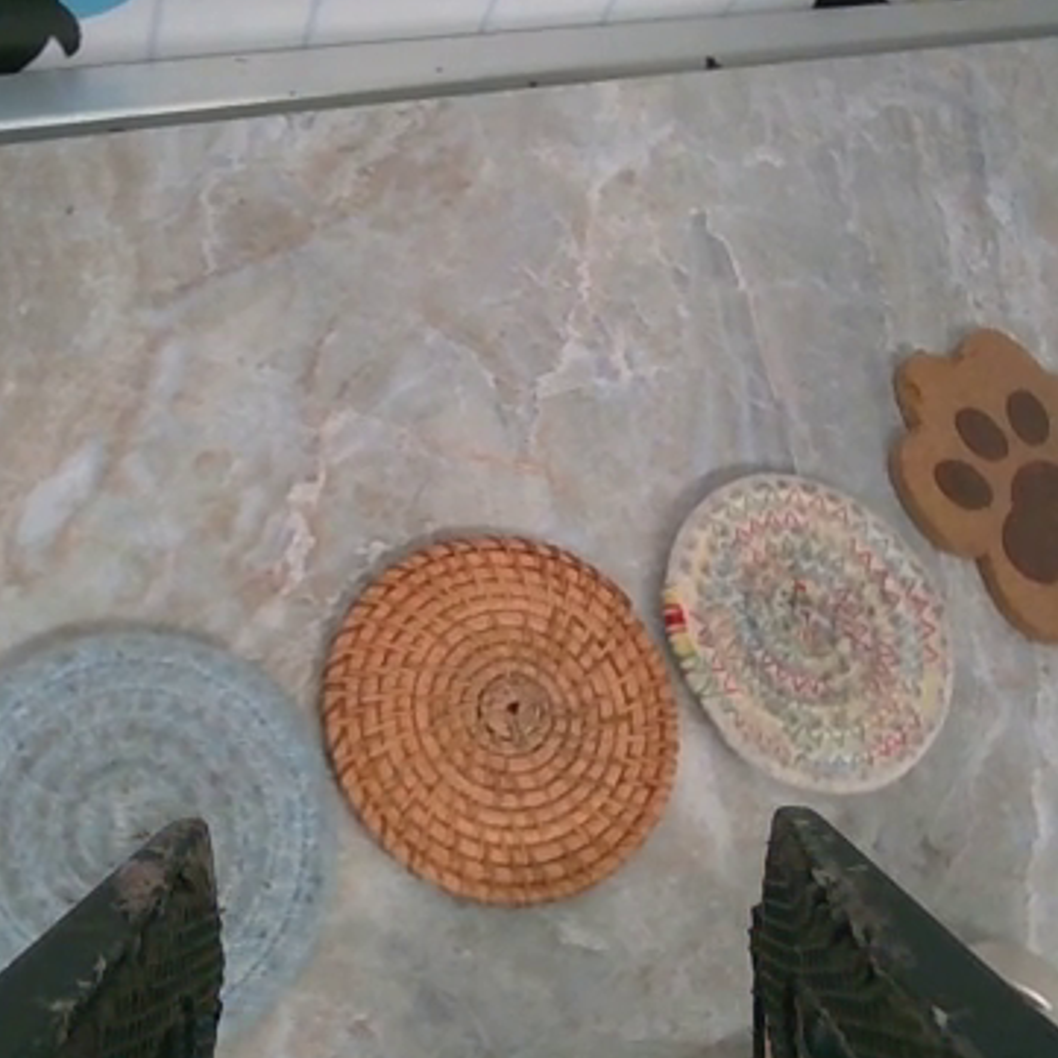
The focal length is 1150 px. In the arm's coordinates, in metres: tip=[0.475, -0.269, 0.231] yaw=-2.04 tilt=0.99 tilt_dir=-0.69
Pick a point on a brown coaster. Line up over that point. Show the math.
Brown coaster: at (499, 725)
Going straight down, the gripper lands at: (199, 1002)
Offset right in the picture ≈ 0.076 m
Offset up in the picture ≈ 0.074 m
Picture right, in the arm's axes = (cos(yaw), sin(yaw)) = (cos(-2.04), sin(-2.04)) = (-0.452, -0.892)
Picture up, in the arm's axes = (-sin(yaw), cos(yaw)) = (0.892, -0.452)
Move = offset right · picture right + offset up · picture up = 0.076 · (-0.452, -0.892) + 0.074 · (0.892, -0.452) = (0.032, -0.101) m
Goal = tip + move = (0.475, -0.269) + (0.032, -0.101) = (0.507, -0.370) m
Length of the move = √(0.032² + (-0.101)²) = 0.106 m
Lined up before moving (within 0.02 m)? 0.106 ≥ 0.02, so no
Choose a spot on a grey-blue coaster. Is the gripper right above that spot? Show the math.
Grey-blue coaster: at (109, 737)
Going straight down, the gripper lands at: (199, 1002)
Offset right in the picture ≈ -0.030 m
Offset up in the picture ≈ 0.062 m
Picture right, in the arm's axes = (cos(yaw), sin(yaw)) = (cos(-2.04), sin(-2.04)) = (-0.452, -0.892)
Picture up, in the arm's axes = (-sin(yaw), cos(yaw)) = (0.892, -0.452)
Move = offset right · picture right + offset up · picture up = -0.030 · (-0.452, -0.892) + 0.062 · (0.892, -0.452) = (0.069, -0.001) m
Goal = tip + move = (0.475, -0.269) + (0.069, -0.001) = (0.544, -0.270) m
Length of the move = √(0.069² + (-0.001)²) = 0.069 m
Lined up (within 0.02 m)? 0.069 ≥ 0.02, so no
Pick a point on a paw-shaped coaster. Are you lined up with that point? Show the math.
Paw-shaped coaster: at (1009, 467)
Going straight down, the gripper lands at: (199, 1002)
Offset right in the picture ≈ 0.278 m
Offset up in the picture ≈ 0.187 m
Picture right, in the arm's axes = (cos(yaw), sin(yaw)) = (cos(-2.04), sin(-2.04)) = (-0.452, -0.892)
Picture up, in the arm's axes = (-sin(yaw), cos(yaw)) = (0.892, -0.452)
Move = offset right · picture right + offset up · picture up = 0.278 · (-0.452, -0.892) + 0.187 · (0.892, -0.452) = (0.041, -0.333) m
Goal = tip + move = (0.475, -0.269) + (0.041, -0.333) = (0.516, -0.602) m
Length of the move = √(0.041² + (-0.333)²) = 0.336 m
Lined up (within 0.02 m)? 0.336 ≥ 0.02, so no
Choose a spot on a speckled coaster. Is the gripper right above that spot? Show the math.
Speckled coaster: at (807, 628)
Going straight down, the gripper lands at: (199, 1002)
Offset right in the picture ≈ 0.180 m
Offset up in the picture ≈ 0.113 m
Picture right, in the arm's axes = (cos(yaw), sin(yaw)) = (cos(-2.04), sin(-2.04)) = (-0.452, -0.892)
Picture up, in the arm's axes = (-sin(yaw), cos(yaw)) = (0.892, -0.452)
Move = offset right · picture right + offset up · picture up = 0.180 · (-0.452, -0.892) + 0.113 · (0.892, -0.452) = (0.019, -0.212) m
Goal = tip + move = (0.475, -0.269) + (0.019, -0.212) = (0.494, -0.481) m
Length of the move = √(0.019² + (-0.212)²) = 0.213 m
Lined up (within 0.02 m)? 0.213 ≥ 0.02, so no
